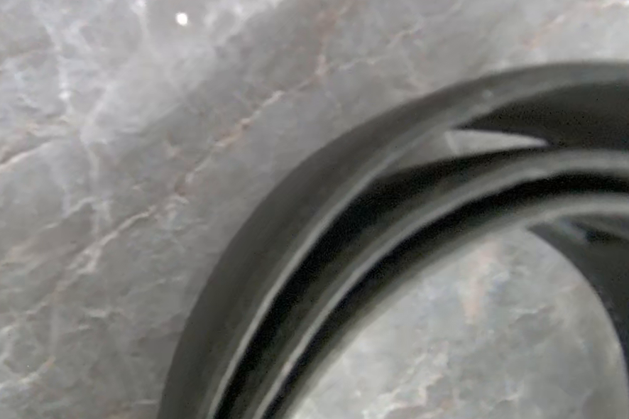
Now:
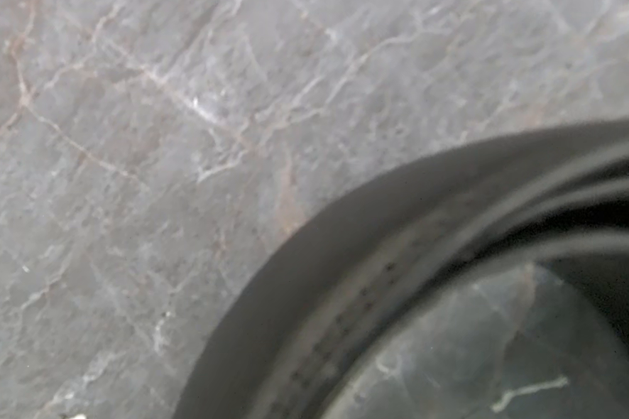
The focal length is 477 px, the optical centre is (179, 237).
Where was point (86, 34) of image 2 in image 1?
[386, 38]
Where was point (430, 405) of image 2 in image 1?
out of view
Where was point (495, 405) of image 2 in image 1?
out of view
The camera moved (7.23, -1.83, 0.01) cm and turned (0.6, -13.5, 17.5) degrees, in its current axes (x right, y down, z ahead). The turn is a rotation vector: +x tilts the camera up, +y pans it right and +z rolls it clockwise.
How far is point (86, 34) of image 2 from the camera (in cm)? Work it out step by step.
Match in image 1: (386, 38)
Lens distortion: small, but non-square pixels can throw off triangulation
Depth ~ 9.3 cm
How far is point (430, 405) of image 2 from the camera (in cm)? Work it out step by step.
Match in image 1: out of view, so can't triangulate
Depth ~ 9.3 cm
